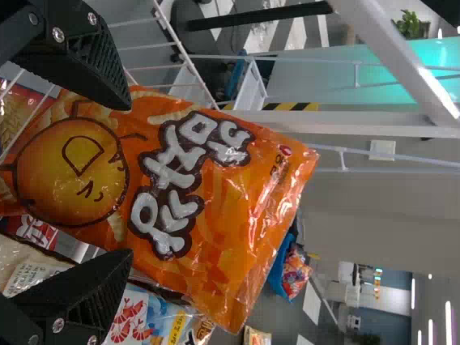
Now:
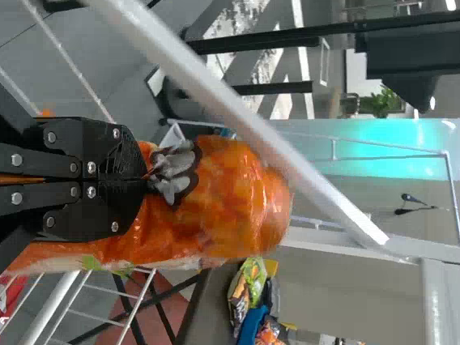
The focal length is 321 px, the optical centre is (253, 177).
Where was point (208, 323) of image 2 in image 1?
hidden
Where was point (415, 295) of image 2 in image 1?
[441, 218]
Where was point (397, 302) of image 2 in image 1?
[422, 226]
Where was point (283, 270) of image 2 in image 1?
[307, 200]
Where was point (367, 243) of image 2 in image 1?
[440, 118]
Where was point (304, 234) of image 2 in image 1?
[363, 118]
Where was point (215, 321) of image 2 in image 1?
hidden
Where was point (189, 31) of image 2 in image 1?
out of view
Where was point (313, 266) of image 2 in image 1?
[337, 196]
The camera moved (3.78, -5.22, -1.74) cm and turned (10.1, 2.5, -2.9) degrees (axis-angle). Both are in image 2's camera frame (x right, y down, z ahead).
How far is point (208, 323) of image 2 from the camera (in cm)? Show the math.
Same point in image 1: hidden, so can't triangulate
Depth ≈ 104.9 cm
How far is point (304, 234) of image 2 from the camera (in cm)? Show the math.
Same point in image 1: (363, 118)
Lens distortion: small
With the camera's turn undone = (363, 118) rotated by (-10.1, -2.5, 2.9) degrees = (347, 181)
Shift in y = 181 - 234 = -53 px
Pixels from centre = 181 - 177 = 4 px
Depth = (focal length · move down - pixels from centre · move ahead) / shift = (321 · (-5.22) - 4 · (-1.74)) / (-53) = (-1675.62 - (-6.96)) / (-53) = -1668.66 / (-53) = 31.5 cm
